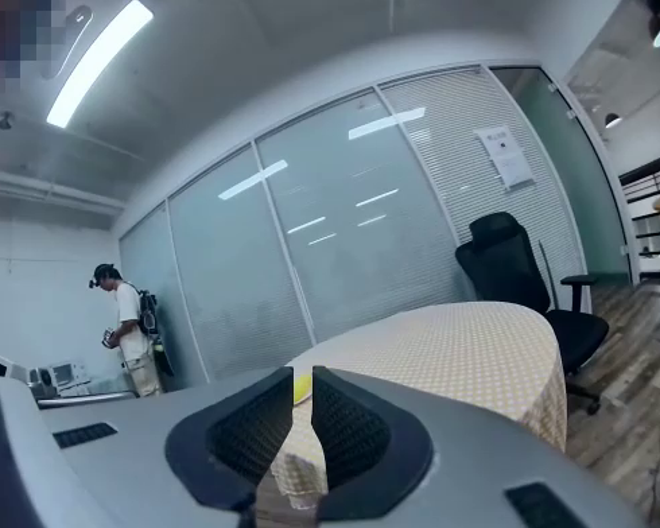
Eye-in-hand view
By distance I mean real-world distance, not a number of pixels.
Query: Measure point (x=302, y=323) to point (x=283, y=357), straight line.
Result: approx. 0.30 m
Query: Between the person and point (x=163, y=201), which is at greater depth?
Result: point (x=163, y=201)
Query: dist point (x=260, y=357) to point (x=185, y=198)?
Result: approx. 1.57 m
